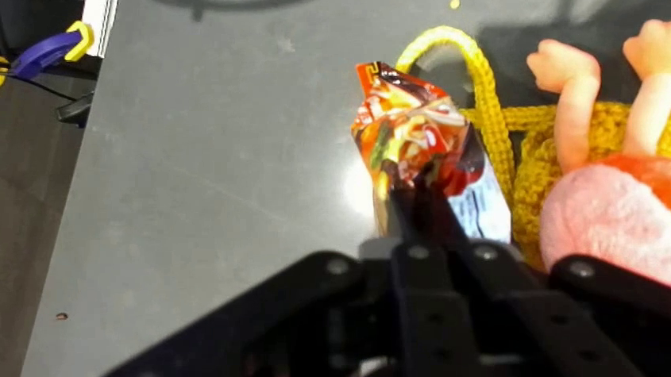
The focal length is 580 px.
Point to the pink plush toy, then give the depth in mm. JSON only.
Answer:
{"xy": [618, 225], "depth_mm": 234}

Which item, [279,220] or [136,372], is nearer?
[136,372]

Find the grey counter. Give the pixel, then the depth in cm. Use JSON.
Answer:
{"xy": [189, 184], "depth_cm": 45.0}

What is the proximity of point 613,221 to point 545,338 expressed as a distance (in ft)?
0.528

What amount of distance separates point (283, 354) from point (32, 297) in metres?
2.160

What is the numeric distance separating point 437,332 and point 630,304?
43 millimetres

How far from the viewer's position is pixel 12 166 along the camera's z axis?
1994 mm

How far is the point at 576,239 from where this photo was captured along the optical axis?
24.1 cm

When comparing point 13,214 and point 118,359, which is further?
point 13,214

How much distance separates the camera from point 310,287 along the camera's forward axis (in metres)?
0.112

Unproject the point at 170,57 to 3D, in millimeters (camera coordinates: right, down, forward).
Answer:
(-130, -103, 452)

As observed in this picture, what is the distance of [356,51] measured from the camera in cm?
38.5

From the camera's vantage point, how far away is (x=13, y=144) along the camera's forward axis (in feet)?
6.533

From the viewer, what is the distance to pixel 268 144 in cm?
41.7

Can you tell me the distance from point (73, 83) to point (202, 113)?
320 millimetres

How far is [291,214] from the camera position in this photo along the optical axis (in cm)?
41.2

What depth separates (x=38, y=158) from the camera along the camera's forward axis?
6.339 feet

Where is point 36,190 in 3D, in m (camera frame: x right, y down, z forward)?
(-1.011, 0.005, 1.941)

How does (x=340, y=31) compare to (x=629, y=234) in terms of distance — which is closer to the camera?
(x=629, y=234)
